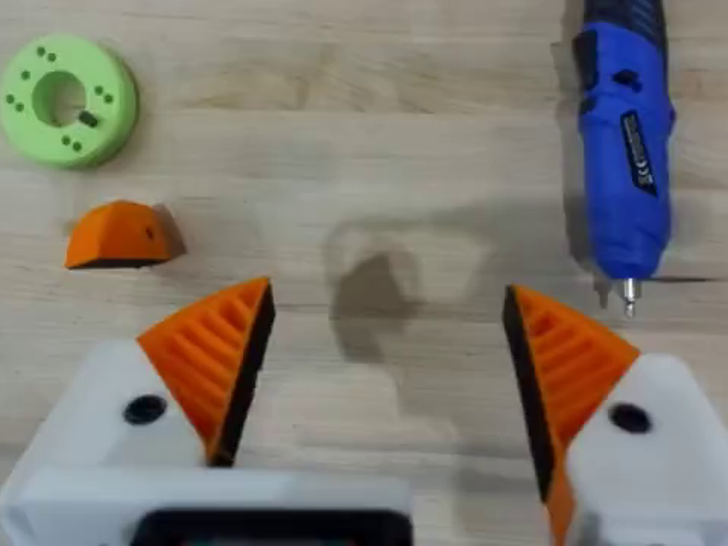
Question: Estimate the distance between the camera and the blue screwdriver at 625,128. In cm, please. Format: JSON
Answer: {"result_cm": 32.0}

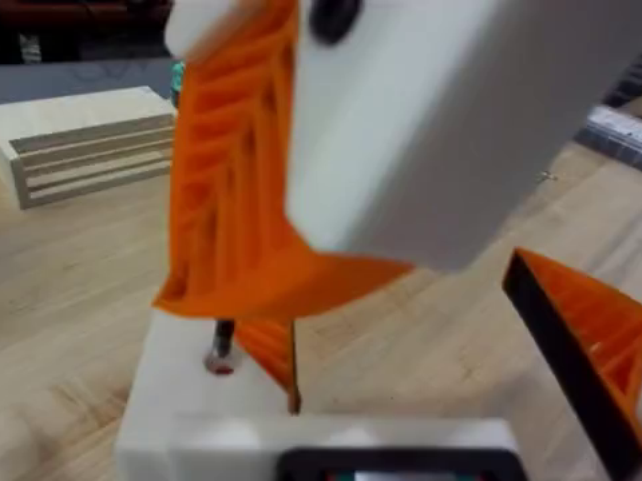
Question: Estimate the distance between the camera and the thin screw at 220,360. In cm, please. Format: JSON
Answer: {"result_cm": 12.3}

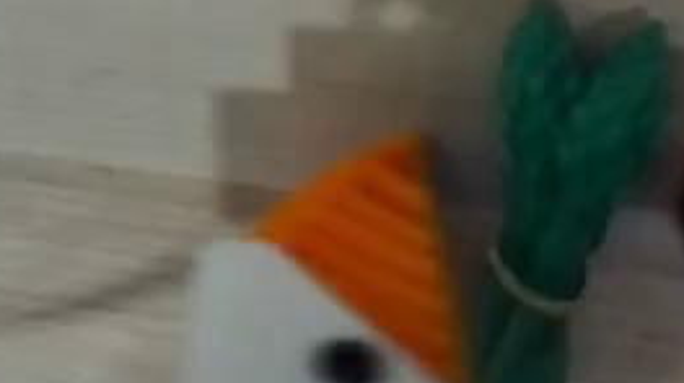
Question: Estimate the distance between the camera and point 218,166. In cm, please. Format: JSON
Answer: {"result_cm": 19.8}

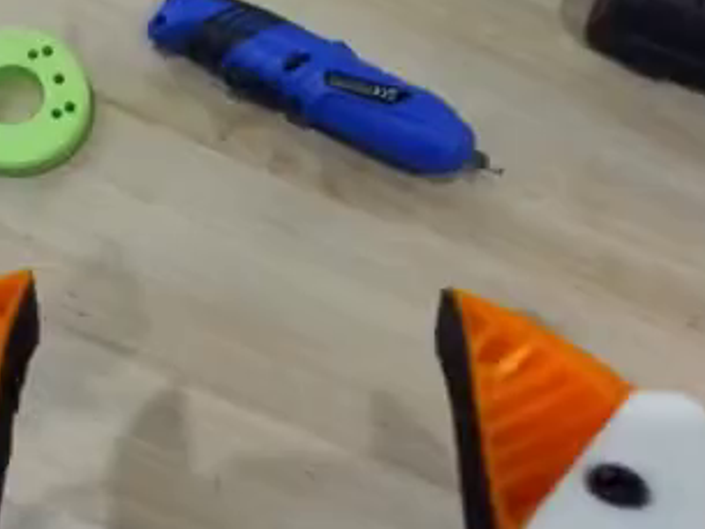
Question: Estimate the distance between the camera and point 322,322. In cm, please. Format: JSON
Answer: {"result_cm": 50.3}

